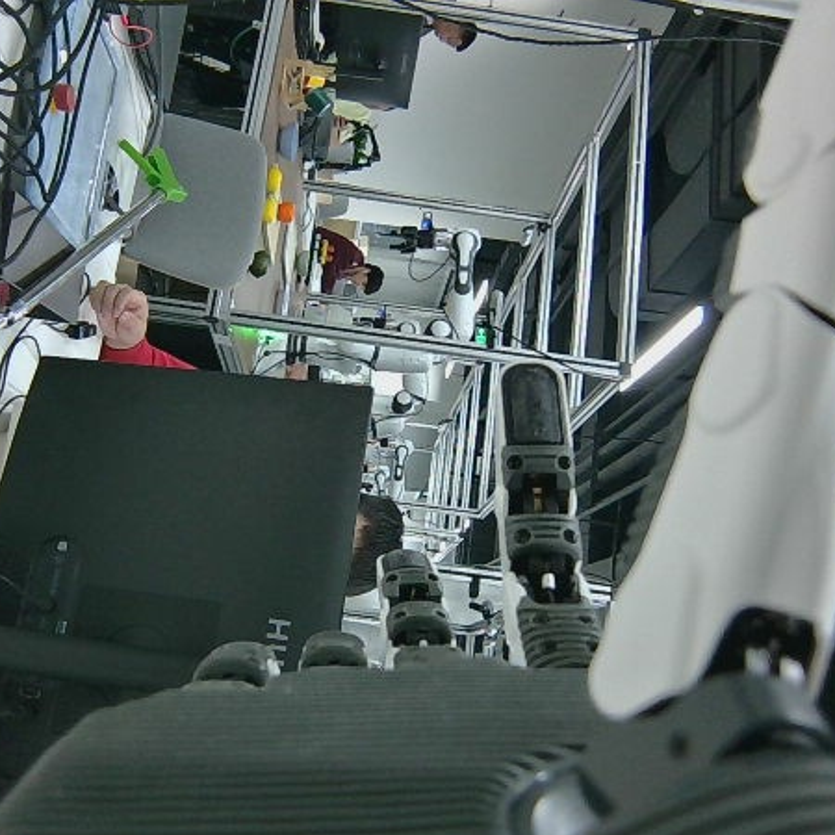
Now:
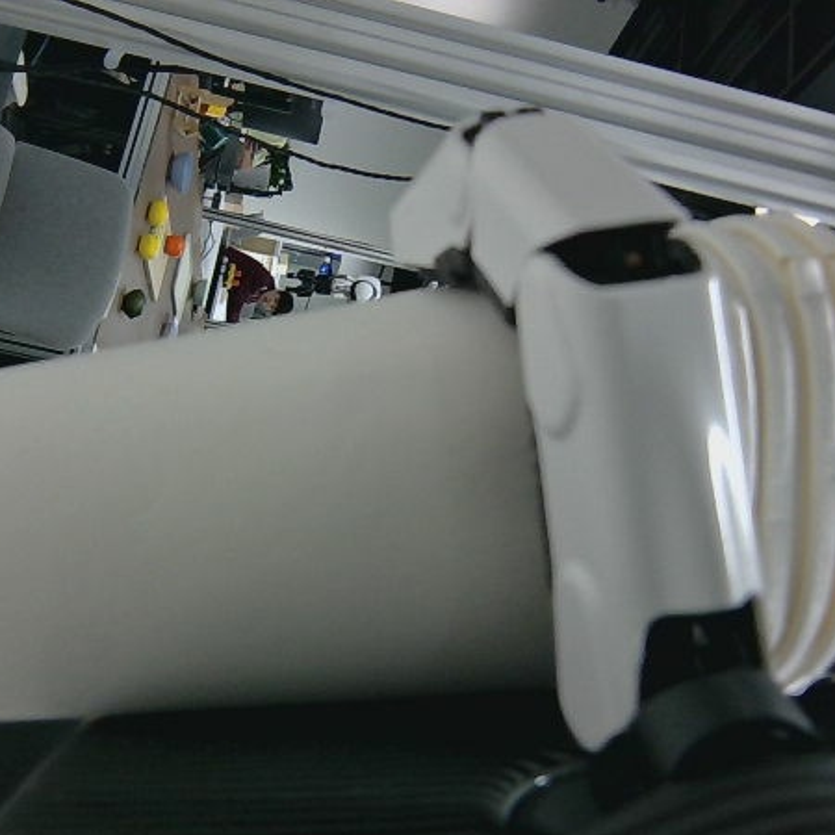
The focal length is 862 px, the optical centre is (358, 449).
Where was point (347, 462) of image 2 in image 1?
out of view
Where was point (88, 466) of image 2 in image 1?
out of view
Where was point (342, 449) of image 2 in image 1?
out of view
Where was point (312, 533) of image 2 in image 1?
out of view
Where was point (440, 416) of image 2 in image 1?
out of view
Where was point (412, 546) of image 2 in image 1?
out of view
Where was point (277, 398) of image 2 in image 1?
out of view
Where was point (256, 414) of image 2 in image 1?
out of view
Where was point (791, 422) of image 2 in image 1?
out of view
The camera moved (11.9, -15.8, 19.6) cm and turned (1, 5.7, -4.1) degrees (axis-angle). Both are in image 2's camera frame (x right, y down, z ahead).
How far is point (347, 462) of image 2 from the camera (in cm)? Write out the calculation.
Match in image 1: out of view, so can't triangulate
Estimated depth ~ 11.0 cm
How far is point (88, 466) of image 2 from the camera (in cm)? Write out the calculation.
Match in image 1: out of view, so can't triangulate
Estimated depth ~ 11.6 cm
